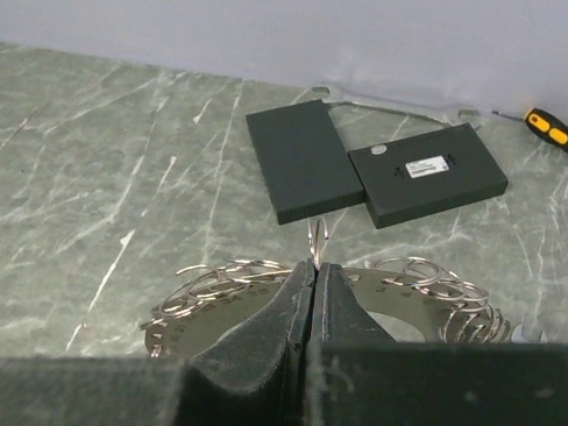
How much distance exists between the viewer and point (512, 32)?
55.0 centimetres

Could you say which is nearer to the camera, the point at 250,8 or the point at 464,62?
the point at 464,62

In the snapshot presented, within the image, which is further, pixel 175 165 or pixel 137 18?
pixel 137 18

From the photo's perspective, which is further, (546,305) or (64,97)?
(64,97)

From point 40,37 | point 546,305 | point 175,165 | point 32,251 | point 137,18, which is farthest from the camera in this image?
point 40,37

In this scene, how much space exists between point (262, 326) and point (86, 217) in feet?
1.792

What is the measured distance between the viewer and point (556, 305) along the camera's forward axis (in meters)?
0.476

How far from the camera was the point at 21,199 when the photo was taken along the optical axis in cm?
62.1

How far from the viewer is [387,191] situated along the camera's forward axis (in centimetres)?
54.8

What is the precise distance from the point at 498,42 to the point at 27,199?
58.0cm

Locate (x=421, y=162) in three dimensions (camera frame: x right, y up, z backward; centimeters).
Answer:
(16.0, 5.9, -57.1)

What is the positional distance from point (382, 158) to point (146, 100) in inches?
13.38

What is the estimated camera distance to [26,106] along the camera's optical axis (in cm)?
72.1

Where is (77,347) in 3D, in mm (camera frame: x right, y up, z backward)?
(-194, -127, -502)

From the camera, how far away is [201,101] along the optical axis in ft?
2.293

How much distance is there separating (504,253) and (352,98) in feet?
0.954

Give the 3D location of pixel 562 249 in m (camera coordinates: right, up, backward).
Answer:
(0.300, -0.040, -0.512)

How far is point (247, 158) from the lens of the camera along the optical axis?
0.628 metres

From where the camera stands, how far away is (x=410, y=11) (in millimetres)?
574

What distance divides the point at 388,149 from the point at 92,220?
346mm

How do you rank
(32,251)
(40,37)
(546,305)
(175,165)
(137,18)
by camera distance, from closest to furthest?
1. (546,305)
2. (32,251)
3. (175,165)
4. (137,18)
5. (40,37)

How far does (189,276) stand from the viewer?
538 millimetres

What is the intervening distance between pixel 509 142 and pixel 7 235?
59.8cm
